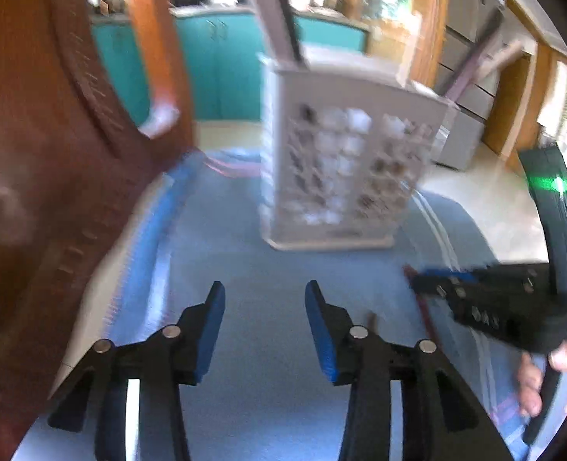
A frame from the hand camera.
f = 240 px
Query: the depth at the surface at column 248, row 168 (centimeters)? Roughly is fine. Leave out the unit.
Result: 29
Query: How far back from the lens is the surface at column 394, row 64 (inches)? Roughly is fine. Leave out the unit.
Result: 6
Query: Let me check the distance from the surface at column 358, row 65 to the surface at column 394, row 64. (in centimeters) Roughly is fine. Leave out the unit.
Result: 4
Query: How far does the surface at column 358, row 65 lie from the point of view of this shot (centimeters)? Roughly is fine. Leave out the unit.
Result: 16
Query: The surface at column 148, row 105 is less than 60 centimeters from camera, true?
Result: No
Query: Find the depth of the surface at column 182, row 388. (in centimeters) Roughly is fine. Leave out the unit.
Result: 11
